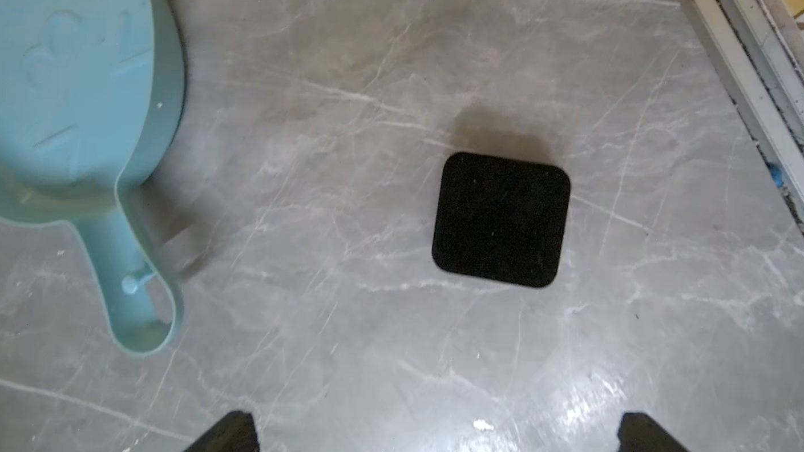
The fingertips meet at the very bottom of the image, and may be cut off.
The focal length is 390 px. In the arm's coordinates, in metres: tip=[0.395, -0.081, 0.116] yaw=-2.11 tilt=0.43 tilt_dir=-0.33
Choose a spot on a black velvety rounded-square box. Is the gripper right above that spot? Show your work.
Black velvety rounded-square box: at (501, 218)
Going straight down, the gripper lands at: (449, 308)
Gap right in the image ≈ 0.024 m
Gap up in the image ≈ 0.045 m
Image right, in the arm's axes = (cos(yaw), sin(yaw)) = (cos(-2.11), sin(-2.11)) = (-0.513, -0.858)
Image up, in the arm's axes = (-sin(yaw), cos(yaw)) = (0.858, -0.513)
Move = gap right × image right + gap up × image up = 0.024 × (-0.513, -0.858) + 0.045 × (0.858, -0.513) = (0.026, -0.044) m
New position = tip + move = (0.395, -0.081) + (0.026, -0.044) = (0.421, -0.125) m
Distance to move = √(0.026² + (-0.044)²) = 0.051 m
Lined up (within 0.02 m)? 0.051 ≥ 0.02, so no
